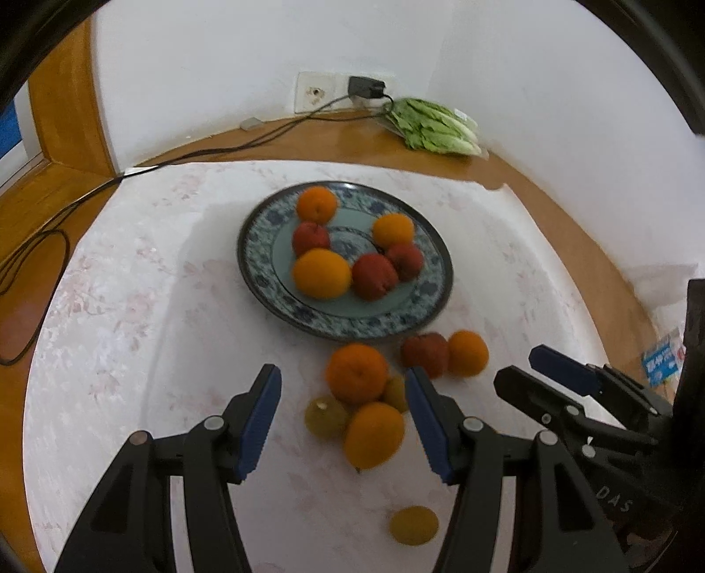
The span of the large orange near x=356, y=373 from edge to edge is 1.3in.
The 3D distance between the plugged charger near x=368, y=88 and the large orange near x=356, y=373 comes to 19.8in.
